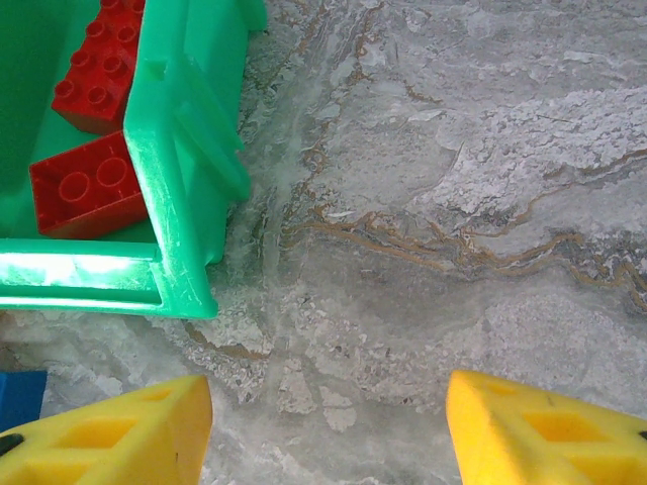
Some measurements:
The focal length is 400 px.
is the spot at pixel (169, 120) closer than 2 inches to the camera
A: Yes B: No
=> B: No
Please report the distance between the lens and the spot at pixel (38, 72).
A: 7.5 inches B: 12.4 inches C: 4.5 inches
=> A: 7.5 inches
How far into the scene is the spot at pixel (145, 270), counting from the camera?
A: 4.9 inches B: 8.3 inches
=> A: 4.9 inches
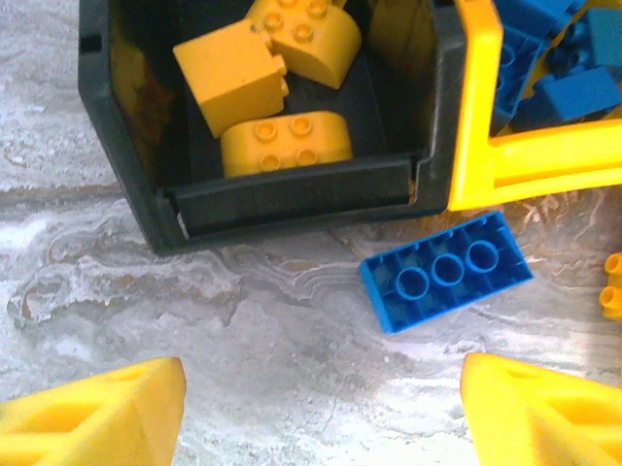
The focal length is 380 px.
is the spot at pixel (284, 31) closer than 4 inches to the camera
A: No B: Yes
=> A: No
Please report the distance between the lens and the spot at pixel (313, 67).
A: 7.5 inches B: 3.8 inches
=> A: 7.5 inches
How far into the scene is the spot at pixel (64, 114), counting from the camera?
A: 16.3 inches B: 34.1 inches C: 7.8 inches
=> C: 7.8 inches
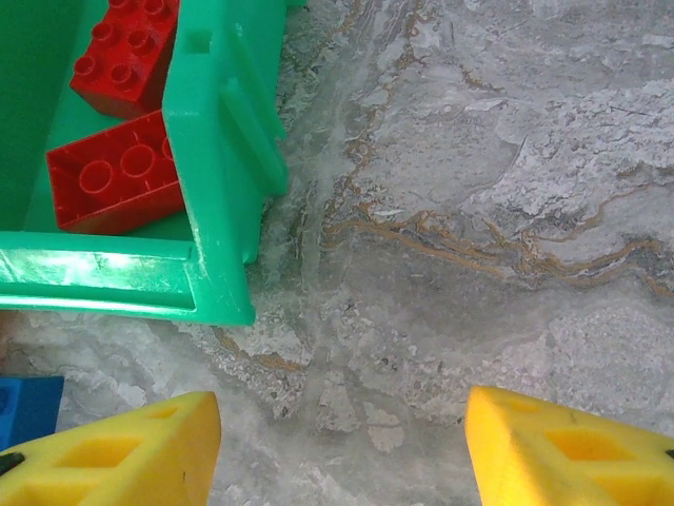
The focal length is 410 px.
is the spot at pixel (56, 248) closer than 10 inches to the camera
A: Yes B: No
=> A: Yes
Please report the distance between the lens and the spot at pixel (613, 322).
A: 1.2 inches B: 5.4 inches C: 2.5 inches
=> B: 5.4 inches
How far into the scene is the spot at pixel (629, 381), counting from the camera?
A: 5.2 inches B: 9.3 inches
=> A: 5.2 inches
